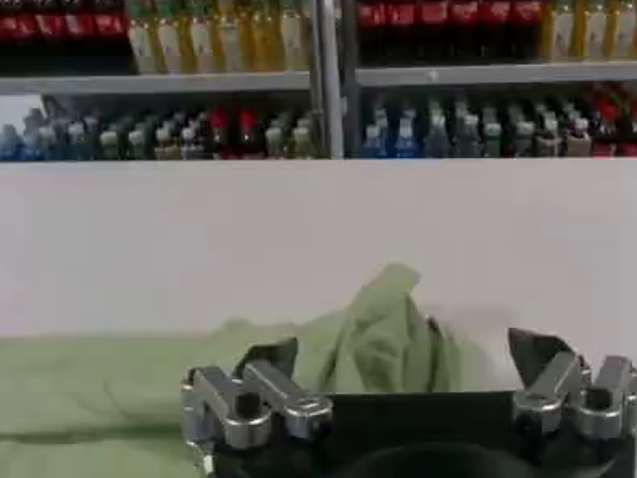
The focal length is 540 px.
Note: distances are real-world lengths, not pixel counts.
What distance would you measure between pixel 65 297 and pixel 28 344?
0.052 metres

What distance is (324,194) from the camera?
1.785 feet

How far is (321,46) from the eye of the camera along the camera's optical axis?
45.60 inches

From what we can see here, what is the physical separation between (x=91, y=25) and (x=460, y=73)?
2.889 feet

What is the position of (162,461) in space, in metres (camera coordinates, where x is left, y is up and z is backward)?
(0.079, -0.114, -0.288)

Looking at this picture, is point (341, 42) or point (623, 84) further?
point (623, 84)

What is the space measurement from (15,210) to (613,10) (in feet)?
3.962

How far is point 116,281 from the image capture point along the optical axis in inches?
17.49

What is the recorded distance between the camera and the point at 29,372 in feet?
1.184

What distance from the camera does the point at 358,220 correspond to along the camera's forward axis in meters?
0.491

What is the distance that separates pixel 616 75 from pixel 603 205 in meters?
0.895

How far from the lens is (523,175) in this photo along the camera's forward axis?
54.2cm

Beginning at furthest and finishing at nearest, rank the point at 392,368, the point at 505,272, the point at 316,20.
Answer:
the point at 316,20
the point at 505,272
the point at 392,368

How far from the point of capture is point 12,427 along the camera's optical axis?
321 mm

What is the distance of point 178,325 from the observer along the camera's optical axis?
0.386 metres

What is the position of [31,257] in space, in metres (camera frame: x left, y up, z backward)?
(0.240, -0.016, -0.489)

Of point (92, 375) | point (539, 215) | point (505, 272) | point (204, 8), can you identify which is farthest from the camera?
point (204, 8)

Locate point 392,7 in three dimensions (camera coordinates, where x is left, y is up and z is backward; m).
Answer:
(-0.171, 0.530, -1.205)

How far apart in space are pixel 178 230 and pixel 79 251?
3.21 inches

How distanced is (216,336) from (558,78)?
1.131 metres

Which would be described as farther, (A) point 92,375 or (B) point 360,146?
(B) point 360,146

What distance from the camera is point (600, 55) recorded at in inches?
46.06

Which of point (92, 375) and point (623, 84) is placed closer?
point (92, 375)
